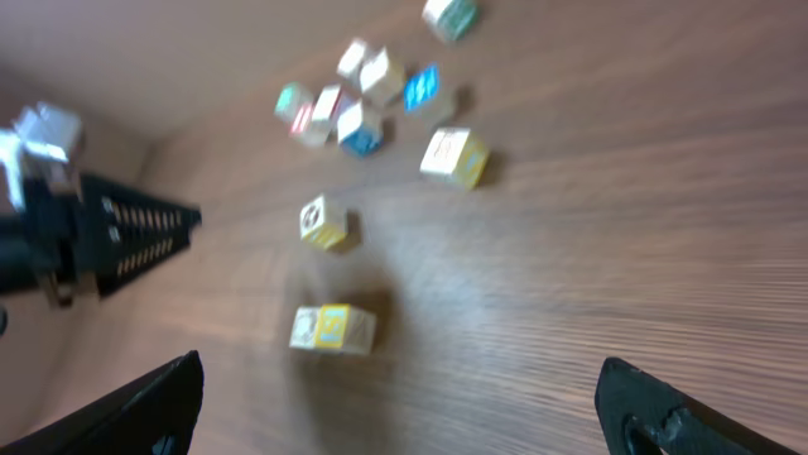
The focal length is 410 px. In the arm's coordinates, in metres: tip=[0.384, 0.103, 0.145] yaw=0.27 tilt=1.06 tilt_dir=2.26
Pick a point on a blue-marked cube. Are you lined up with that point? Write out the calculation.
Blue-marked cube: pixel (360, 119)
Going straight down, the gripper lands at: (578, 416)
Gap right in the picture ≈ -0.137 m
Gap up in the picture ≈ 0.247 m
Picture right, in the arm's axes = (cos(yaw), sin(yaw)) = (cos(0.27), sin(0.27)) = (0.964, 0.267)
Picture up, in the arm's axes = (-sin(yaw), cos(yaw)) = (-0.267, 0.964)
Move = gap right · picture right + gap up · picture up = -0.137 · (0.964, 0.267) + 0.247 · (-0.267, 0.964) = (-0.198, 0.202) m
Goal = tip + move = (0.384, 0.103) + (-0.198, 0.202) = (0.186, 0.305) m
Length of the move = √((-0.198)² + 0.202²) = 0.283 m
Lined up (within 0.02 m)? 0.283 ≥ 0.02, so no
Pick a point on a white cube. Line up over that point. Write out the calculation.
White cube: pixel (383, 76)
Going straight down, the gripper lands at: (578, 416)
Gap right in the picture ≈ -0.113 m
Gap up in the picture ≈ 0.289 m
Picture right, in the arm's axes = (cos(yaw), sin(yaw)) = (cos(0.27), sin(0.27)) = (0.964, 0.267)
Picture up, in the arm's axes = (-sin(yaw), cos(yaw)) = (-0.267, 0.964)
Move = gap right · picture right + gap up · picture up = -0.113 · (0.964, 0.267) + 0.289 · (-0.267, 0.964) = (-0.186, 0.248) m
Goal = tip + move = (0.384, 0.103) + (-0.186, 0.248) = (0.198, 0.351) m
Length of the move = √((-0.186)² + 0.248²) = 0.310 m
Lined up to begin with (within 0.02 m)? 0.310 ≥ 0.02, so no
